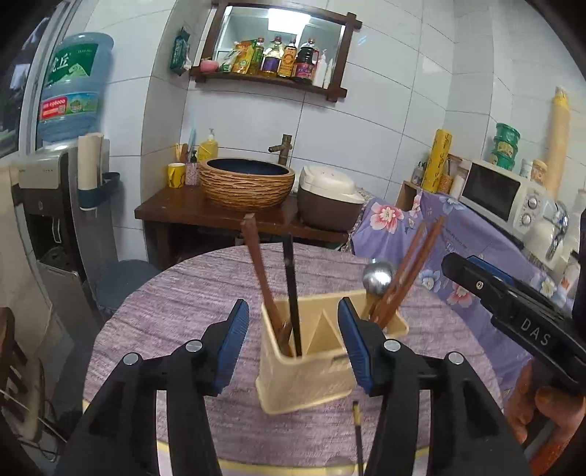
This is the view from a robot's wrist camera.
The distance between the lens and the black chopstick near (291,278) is 169 mm.
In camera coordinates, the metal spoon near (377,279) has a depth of 248 mm.
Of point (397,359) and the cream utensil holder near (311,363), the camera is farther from the cream utensil holder near (311,363).
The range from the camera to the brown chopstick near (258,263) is 183 mm.
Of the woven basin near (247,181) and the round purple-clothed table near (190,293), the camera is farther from the woven basin.
